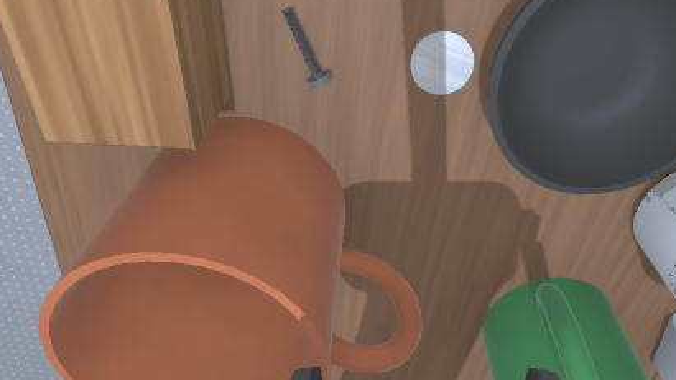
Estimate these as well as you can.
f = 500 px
distance from camera to the mug at pixel (208, 321)? [inches] -> 8.8 inches
distance from camera to the bolt at pixel (306, 51)? [inches] -> 7.2 inches
distance from camera to the block? [inches] -> 5.6 inches
